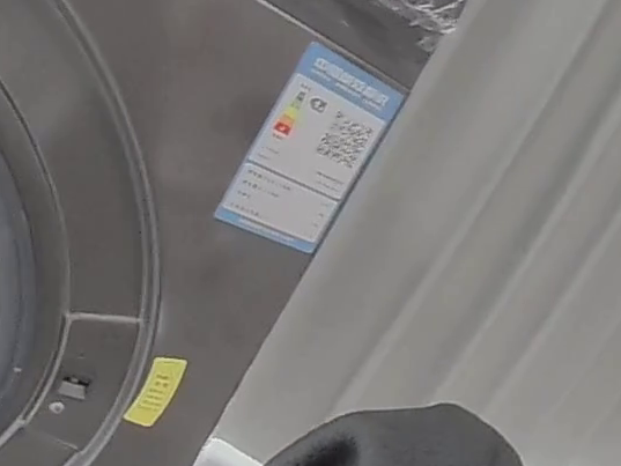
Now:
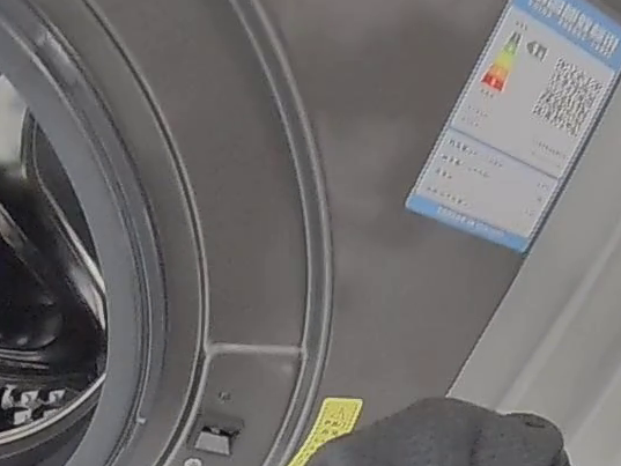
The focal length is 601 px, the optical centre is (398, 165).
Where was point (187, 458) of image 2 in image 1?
[52, 402]
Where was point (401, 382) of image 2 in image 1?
[219, 348]
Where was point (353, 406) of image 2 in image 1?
[178, 365]
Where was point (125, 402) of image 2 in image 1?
[4, 359]
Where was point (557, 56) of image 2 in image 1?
[335, 109]
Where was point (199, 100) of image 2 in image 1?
[62, 133]
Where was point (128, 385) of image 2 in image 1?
[7, 346]
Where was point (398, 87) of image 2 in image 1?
[208, 129]
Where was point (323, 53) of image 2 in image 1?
[153, 104]
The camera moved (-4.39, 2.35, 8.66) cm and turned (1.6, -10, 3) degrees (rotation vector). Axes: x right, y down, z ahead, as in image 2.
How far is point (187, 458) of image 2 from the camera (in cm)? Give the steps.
In image 1: (52, 402)
Lens distortion: too large to triangulate
Estimated depth: about 25.5 cm
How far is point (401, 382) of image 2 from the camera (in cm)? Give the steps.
In image 1: (219, 348)
Lens distortion: too large to triangulate
Estimated depth: about 26.8 cm
